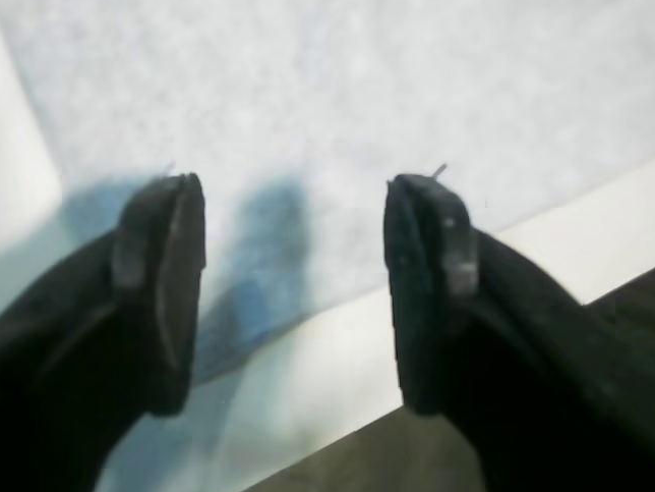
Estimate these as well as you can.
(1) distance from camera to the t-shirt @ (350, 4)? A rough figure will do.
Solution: Looks like 16 cm.
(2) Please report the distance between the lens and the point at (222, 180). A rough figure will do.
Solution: That's 15 cm.
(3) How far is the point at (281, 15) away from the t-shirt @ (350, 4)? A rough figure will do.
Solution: Looks like 2 cm.
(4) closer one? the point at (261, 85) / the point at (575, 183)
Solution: The point at (261, 85) is closer to the camera.
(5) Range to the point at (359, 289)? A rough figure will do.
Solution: Maybe 18 cm.
